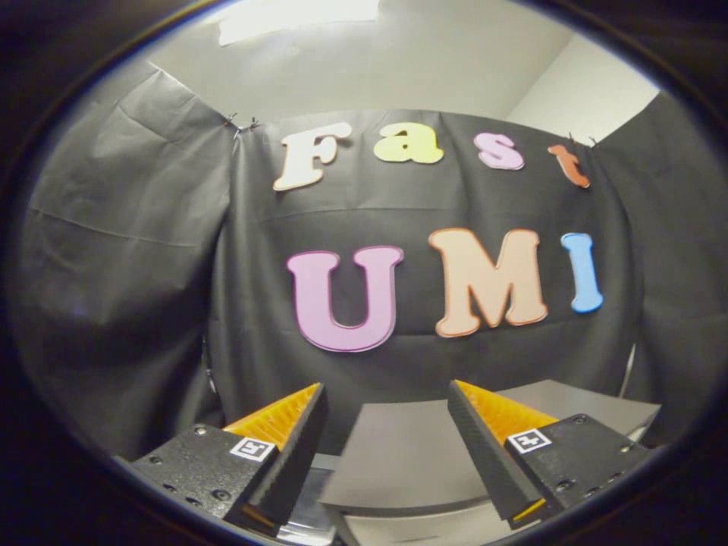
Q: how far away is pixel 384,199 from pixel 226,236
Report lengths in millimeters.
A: 346 mm.
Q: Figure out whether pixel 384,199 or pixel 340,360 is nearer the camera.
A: Pixel 340,360.
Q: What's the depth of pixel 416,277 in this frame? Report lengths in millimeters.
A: 415 mm.
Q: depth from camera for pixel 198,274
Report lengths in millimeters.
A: 468 mm.
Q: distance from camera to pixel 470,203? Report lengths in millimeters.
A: 461 mm.
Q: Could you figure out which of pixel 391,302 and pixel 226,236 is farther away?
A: Pixel 226,236.
